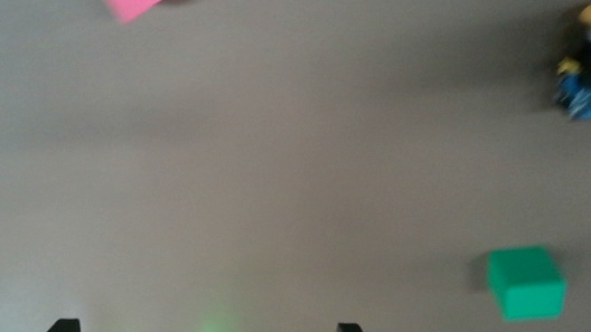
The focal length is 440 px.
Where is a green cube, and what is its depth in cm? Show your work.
Position in the image: (527, 284)
Edges: (525, 248), (528, 319)
Span in the image = √((528 − 525)² + (319 − 248)²) = 71 px
Physical span ≈ 6.9 cm
Depth = focal length × physical span ÷ span in the image = 440 × 6.9 ÷ 71 = 42.8 cm
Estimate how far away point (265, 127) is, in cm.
39.7
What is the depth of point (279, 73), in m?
0.365
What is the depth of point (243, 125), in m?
0.399
